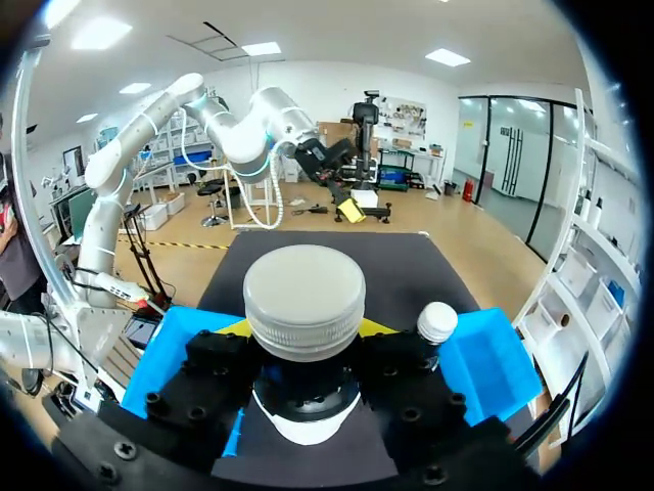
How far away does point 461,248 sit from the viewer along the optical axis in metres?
2.12

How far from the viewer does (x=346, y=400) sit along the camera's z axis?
86 mm

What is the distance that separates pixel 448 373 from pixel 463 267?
6.584ft

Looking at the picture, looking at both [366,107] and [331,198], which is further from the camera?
[331,198]

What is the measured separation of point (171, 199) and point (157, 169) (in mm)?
522

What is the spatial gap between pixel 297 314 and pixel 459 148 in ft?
18.42

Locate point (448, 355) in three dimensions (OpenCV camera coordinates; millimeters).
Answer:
(231, 202, 284)

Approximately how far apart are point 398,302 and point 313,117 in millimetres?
4254

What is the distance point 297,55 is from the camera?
299.1 cm

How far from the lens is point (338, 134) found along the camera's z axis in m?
3.77

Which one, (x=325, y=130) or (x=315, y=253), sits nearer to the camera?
(x=315, y=253)

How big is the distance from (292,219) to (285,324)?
8.706 ft

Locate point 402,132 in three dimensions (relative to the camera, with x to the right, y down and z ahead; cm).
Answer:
(185.4, -228.7, 395.0)

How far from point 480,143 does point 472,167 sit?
0.60 metres

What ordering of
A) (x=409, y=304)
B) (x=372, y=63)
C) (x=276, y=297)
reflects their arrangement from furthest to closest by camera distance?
(x=372, y=63)
(x=409, y=304)
(x=276, y=297)

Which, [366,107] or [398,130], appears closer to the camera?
[366,107]

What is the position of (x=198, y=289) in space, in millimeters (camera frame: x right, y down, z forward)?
(-920, 399, 1502)

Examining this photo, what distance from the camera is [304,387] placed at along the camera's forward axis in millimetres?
79

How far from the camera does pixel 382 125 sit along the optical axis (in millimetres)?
3898

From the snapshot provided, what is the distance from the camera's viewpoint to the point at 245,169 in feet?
1.55

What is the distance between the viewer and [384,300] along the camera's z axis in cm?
46.5

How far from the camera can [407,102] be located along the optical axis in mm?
3615

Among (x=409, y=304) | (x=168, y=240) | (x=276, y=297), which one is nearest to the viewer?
(x=276, y=297)
